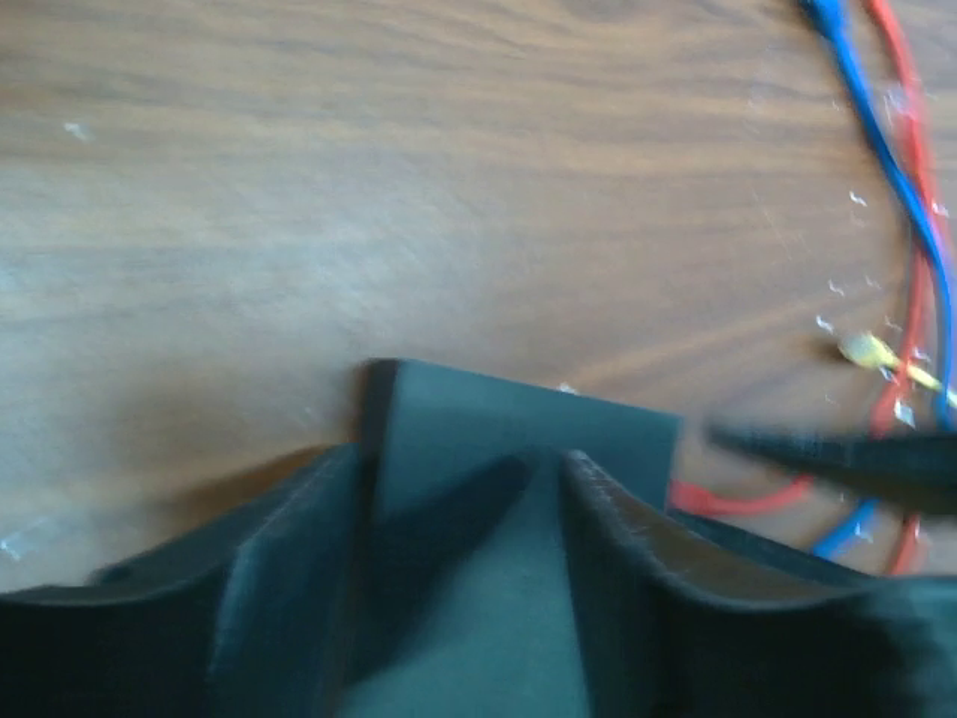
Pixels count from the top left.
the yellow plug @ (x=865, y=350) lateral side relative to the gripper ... right
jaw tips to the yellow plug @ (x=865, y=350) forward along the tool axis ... 0.114 m
